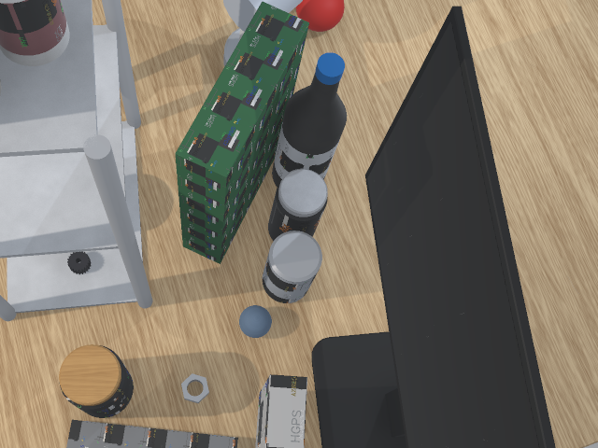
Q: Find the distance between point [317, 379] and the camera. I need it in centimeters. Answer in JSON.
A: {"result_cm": 99.0}
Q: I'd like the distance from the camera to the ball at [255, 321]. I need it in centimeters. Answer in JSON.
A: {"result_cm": 97.2}
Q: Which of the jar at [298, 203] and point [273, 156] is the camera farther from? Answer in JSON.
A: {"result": "point [273, 156]"}
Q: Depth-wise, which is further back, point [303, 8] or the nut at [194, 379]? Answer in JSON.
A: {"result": "point [303, 8]"}
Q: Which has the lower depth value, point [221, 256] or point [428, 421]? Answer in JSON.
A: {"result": "point [428, 421]"}
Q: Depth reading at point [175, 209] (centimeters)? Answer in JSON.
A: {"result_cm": 105.4}
